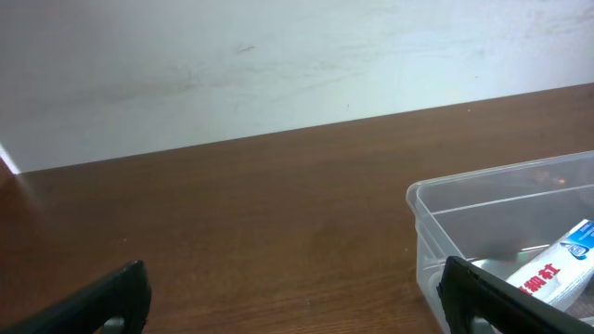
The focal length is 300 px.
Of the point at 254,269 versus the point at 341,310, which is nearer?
the point at 341,310

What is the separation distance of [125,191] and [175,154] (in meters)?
0.127

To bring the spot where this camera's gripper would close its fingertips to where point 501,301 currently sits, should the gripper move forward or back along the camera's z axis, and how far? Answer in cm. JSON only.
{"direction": "back", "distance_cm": 2.7}

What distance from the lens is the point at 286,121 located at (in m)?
0.621

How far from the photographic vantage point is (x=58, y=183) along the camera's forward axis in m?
0.562

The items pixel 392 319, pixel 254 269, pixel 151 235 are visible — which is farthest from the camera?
pixel 151 235

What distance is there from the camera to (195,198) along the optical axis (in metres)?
0.458

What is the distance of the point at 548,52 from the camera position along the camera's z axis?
1.956ft

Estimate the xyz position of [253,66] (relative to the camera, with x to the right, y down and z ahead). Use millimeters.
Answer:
(-83, -192, 565)

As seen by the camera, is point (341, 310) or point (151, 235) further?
point (151, 235)

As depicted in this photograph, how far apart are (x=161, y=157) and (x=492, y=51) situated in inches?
27.07

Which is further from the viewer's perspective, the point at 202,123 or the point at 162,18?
the point at 202,123

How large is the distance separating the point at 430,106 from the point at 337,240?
0.428m

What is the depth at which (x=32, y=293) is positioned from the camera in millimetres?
334

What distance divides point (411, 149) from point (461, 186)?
0.850 feet

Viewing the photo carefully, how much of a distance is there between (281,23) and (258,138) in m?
0.219

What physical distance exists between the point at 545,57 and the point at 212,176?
692 mm

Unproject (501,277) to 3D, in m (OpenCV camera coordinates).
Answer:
(0.186, 0.100, 0.272)

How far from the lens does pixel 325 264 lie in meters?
0.315

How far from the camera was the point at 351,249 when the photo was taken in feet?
1.077

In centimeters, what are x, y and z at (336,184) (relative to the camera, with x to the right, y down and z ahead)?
(5.6, 2.3, 44.0)

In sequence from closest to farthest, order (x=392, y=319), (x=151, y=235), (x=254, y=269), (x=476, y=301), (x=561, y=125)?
(x=476, y=301), (x=392, y=319), (x=254, y=269), (x=151, y=235), (x=561, y=125)

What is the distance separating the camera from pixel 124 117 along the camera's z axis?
0.588m

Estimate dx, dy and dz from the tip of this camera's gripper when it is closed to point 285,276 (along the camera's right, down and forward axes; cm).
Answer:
(-1.2, 7.7, 21.3)

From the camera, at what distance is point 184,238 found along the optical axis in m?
0.381

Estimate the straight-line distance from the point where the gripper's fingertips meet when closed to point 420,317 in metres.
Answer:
0.210

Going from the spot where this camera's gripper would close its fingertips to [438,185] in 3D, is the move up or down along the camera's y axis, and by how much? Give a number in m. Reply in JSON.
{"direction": "up", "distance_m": 0.020}
